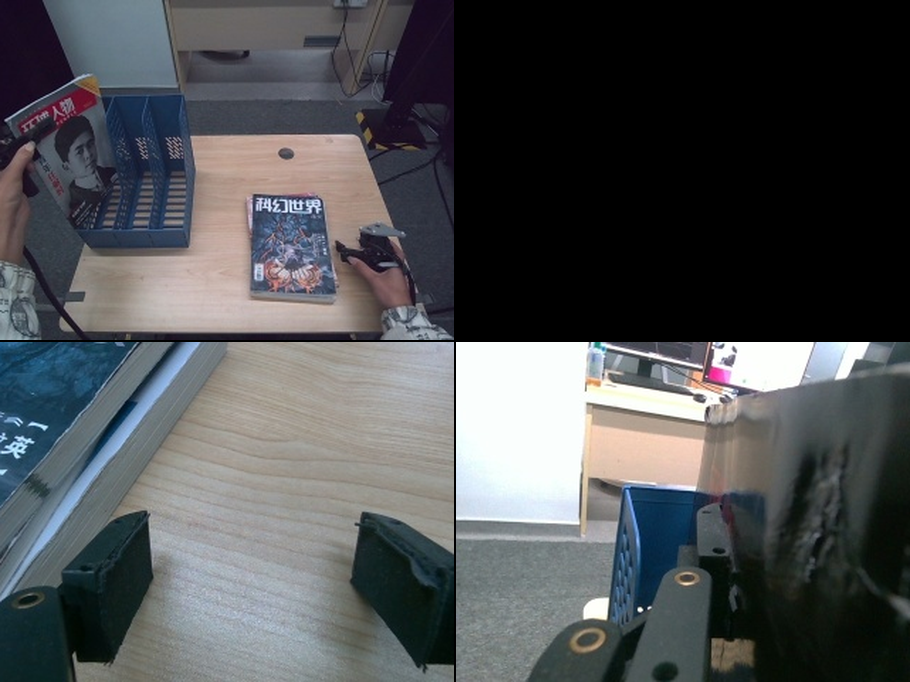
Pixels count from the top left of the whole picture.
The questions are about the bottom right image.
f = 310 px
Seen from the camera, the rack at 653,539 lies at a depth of 27.6 cm.
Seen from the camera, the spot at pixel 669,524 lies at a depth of 27.3 cm.
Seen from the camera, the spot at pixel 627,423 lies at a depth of 139.2 cm.
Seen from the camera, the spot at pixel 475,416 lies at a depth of 122.7 cm.
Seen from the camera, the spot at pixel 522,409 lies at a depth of 124.9 cm.
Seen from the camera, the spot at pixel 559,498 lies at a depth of 149.1 cm.
